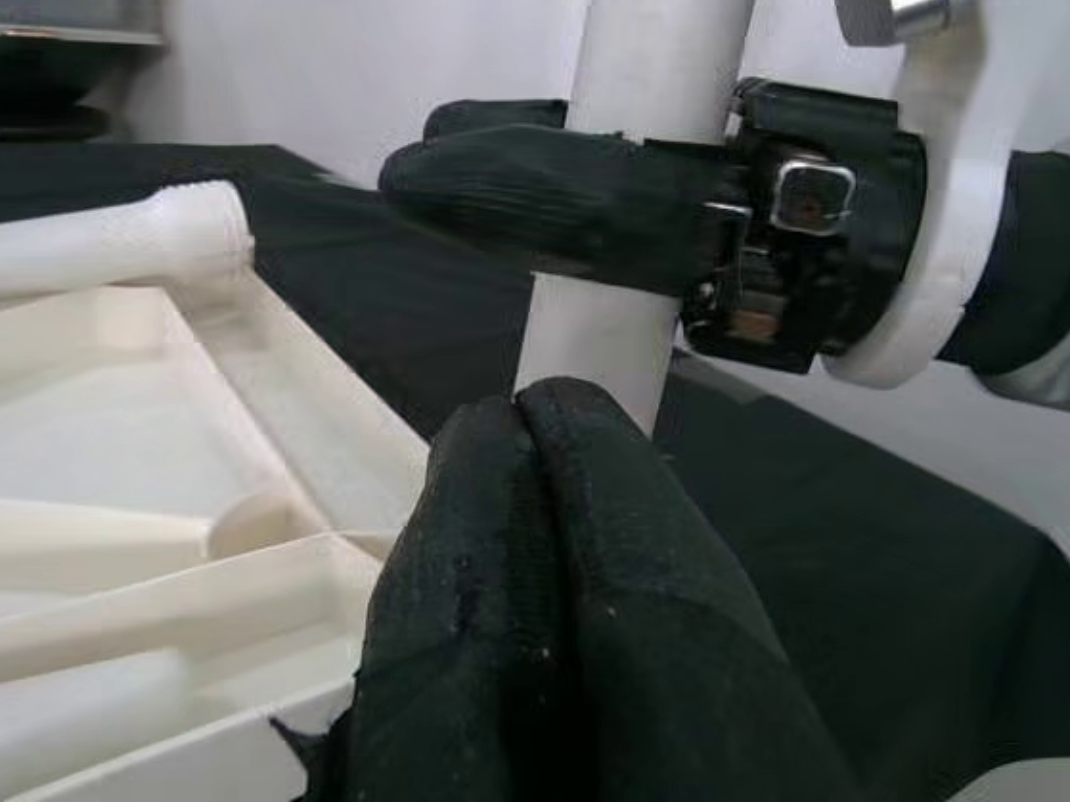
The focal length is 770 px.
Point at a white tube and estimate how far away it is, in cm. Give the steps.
Location: (190, 232)
Edges: (45, 219), (56, 291)
Apparent size = sqrt((56 - 45)**2 + (291 - 219)**2) = 73 px
True size ~ 3.3 cm
Depth = focal length * true size / apparent size = 770 * 3.3 / 73 = 34.8 cm
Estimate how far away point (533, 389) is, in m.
0.09
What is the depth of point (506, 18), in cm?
64.4
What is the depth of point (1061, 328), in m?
0.15
